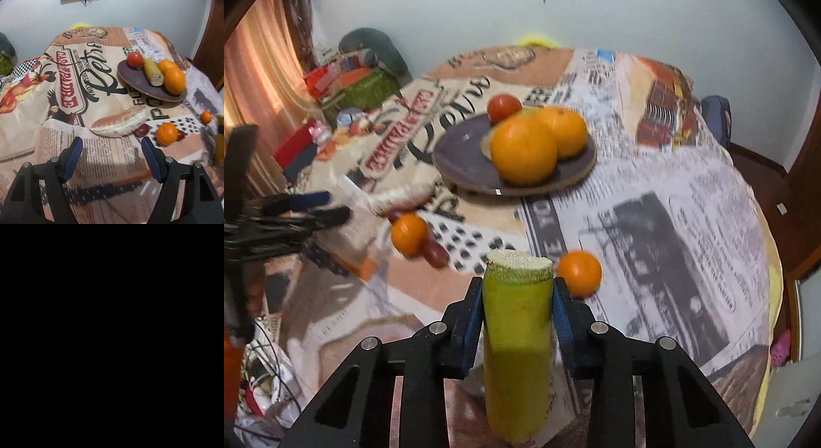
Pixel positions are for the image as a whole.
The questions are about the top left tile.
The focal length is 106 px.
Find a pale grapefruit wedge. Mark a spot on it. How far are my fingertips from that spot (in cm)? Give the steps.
Where the fingertips would meet: pixel (112, 138), depth ≈ 13.1 cm
Pale grapefruit wedge: pixel (120, 123), depth ≈ 15.5 cm
Ahead = object depth - fingertip depth = 15.5 - 13.1 = 2.4 cm
Right of the fingertips ≈ 1.1 cm
Down from the fingertips ≈ -1.6 cm
Straight-line distance = sqrt(ahead^2 + right^2 + down^2) = sqrt(2.4^2 + 1.1^2 + (-1.6)^2) = 3.1 cm
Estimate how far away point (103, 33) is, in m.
0.406
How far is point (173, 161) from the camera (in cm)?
6.8
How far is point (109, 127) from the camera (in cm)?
15.6
